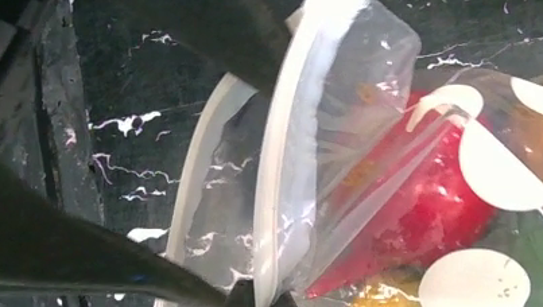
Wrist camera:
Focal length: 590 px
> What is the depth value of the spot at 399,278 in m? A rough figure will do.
0.15
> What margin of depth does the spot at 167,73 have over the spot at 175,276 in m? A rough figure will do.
0.18
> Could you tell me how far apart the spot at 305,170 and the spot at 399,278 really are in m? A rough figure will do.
0.05
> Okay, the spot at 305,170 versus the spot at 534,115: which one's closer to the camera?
spot at 305,170
